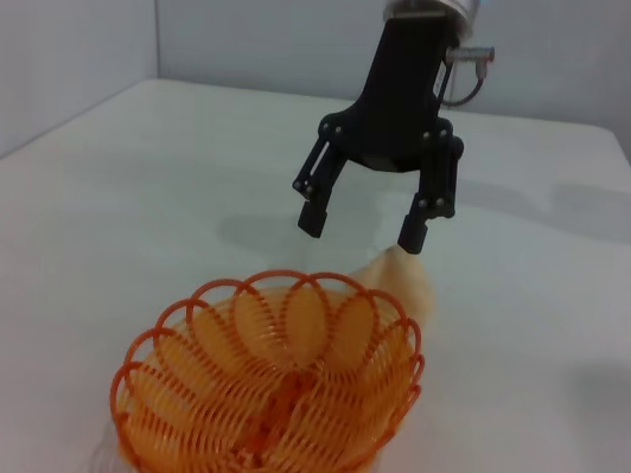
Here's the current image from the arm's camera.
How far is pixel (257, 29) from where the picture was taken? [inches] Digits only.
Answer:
32.5
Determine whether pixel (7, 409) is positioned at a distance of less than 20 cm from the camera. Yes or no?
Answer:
no
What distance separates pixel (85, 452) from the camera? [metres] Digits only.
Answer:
0.310
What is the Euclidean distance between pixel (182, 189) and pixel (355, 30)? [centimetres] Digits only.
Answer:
33.5
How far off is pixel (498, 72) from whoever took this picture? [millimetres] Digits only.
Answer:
813
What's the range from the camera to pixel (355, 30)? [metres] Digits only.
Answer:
0.803
